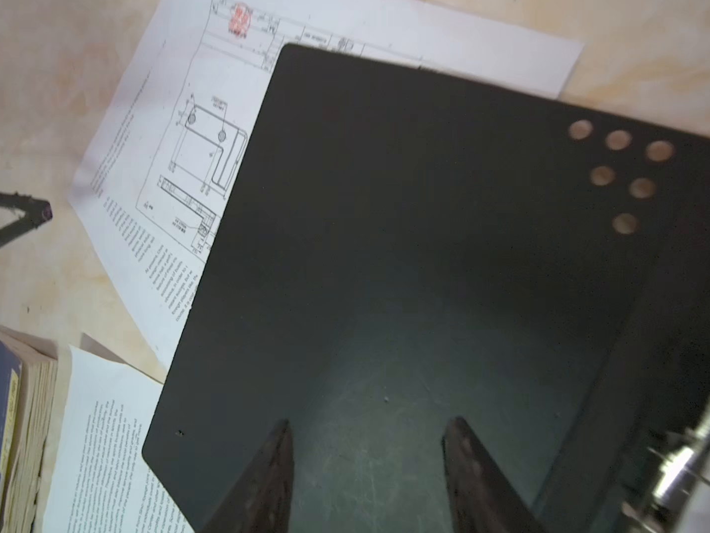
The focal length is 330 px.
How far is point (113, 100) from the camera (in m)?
0.308
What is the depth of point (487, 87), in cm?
16.8
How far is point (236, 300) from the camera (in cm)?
22.7
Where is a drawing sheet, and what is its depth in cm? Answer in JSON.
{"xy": [156, 178], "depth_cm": 27.5}
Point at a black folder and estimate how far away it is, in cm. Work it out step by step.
Location: (497, 257)
Edge pixels: (204, 271), (707, 397)
Span in the image = sqrt((707 - 204)**2 + (397 - 271)**2) = 519 px
True span ~ 27.3 cm
Distance from the camera = focal length * true span / span in the image = 330 * 27.3 / 519 = 17.4 cm
